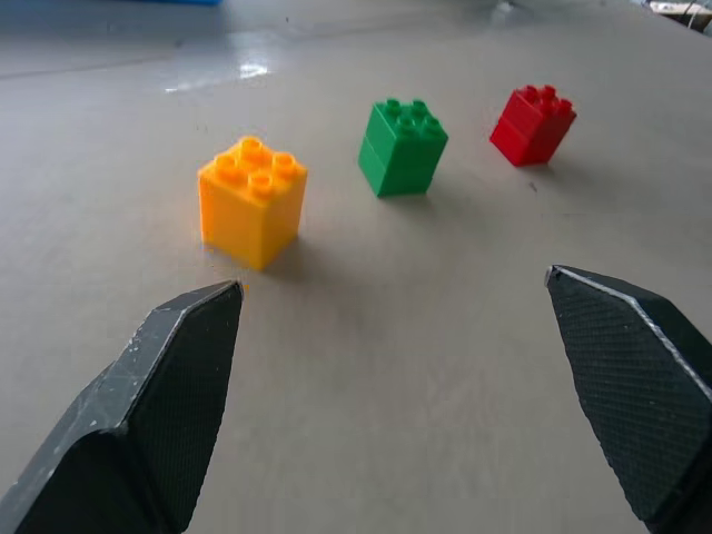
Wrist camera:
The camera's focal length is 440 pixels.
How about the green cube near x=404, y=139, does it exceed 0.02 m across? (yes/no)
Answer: yes
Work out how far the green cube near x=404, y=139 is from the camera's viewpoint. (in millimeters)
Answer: 205
